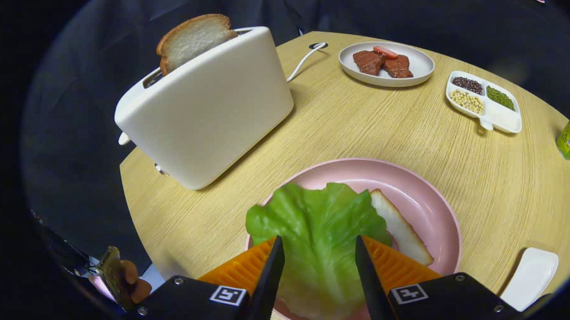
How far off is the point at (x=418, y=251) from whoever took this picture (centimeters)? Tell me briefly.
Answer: In camera coordinates, the point at (x=418, y=251) has a depth of 13.7 centimetres.
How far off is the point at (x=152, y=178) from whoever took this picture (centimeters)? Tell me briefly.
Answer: In camera coordinates, the point at (x=152, y=178) has a depth of 36.1 centimetres.
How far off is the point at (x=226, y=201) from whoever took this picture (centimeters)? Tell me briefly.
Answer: In camera coordinates, the point at (x=226, y=201) has a depth of 26.8 centimetres.
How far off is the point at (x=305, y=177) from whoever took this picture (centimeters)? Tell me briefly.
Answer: In camera coordinates, the point at (x=305, y=177) has a depth of 22.8 centimetres.
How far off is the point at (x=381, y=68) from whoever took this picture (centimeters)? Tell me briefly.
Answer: In camera coordinates, the point at (x=381, y=68) has a depth of 35.2 centimetres.
